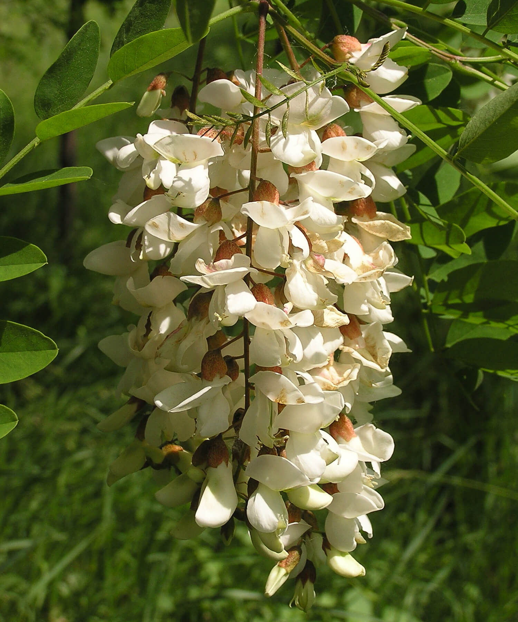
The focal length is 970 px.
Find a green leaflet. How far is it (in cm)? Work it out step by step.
Pixel: (69, 73)
Edges: (41, 119), (97, 25)
Span in the image = sqrt((97 - 41)^2 + (119 - 25)^2) = 109 px
Real span: about 3.1 cm
Distance = focal length * real span / span in the image = 970 * 3.1 / 109 = 27.6 cm
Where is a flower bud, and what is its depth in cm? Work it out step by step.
Pixel: (305, 587)
Edges: (301, 610), (309, 561)
Span in the image = sqrt((309 - 301)^2 + (610 - 561)^2) = 50 px
Real span: about 1.4 cm
Distance = focal length * real span / span in the image = 970 * 1.4 / 50 = 27.2 cm
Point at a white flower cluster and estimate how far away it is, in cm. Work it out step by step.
Pixel: (263, 300)
Edges: (267, 69), (267, 592)
Span in the image = 592 - 69 = 523 px
Real span: about 14.0 cm
Distance = focal length * real span / span in the image = 970 * 14.0 / 523 = 26.0 cm
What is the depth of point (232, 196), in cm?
26.9
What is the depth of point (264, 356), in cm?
24.5
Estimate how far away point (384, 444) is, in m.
0.276
